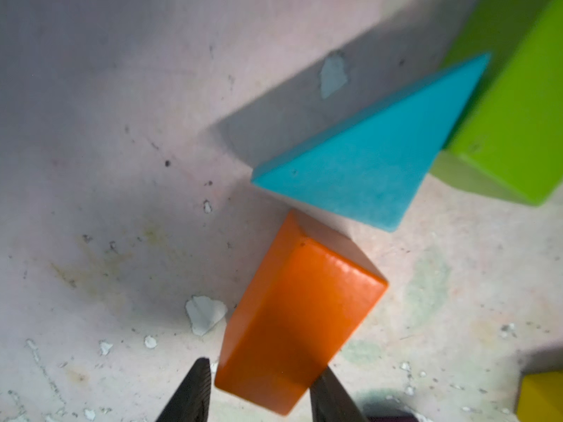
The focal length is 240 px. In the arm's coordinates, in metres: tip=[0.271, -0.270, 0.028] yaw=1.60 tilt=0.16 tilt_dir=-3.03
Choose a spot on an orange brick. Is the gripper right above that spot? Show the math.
Orange brick: pixel (297, 314)
Where the gripper would land: (261, 353)
Gap right in the image ≈ 0.011 m
Gap up in the image ≈ 0.032 m
Image right, in the arm's axes = (cos(yaw), sin(yaw)) = (cos(1.60), sin(1.60)) = (-0.029, 1.000)
Image up, in the arm's axes = (-sin(yaw), cos(yaw)) = (-1.000, -0.029)
Move = gap right × image right + gap up × image up = 0.011 × (-0.029, 1.000) + 0.032 × (-1.000, -0.029) = (-0.032, 0.010) m
Target = tip + move = (0.271, -0.270) + (-0.032, 0.010) = (0.239, -0.260) m
Length of the move = √((-0.032)² + 0.010²) = 0.034 m
Lined up (within 0.02 m)? 0.034 ≥ 0.02, so no
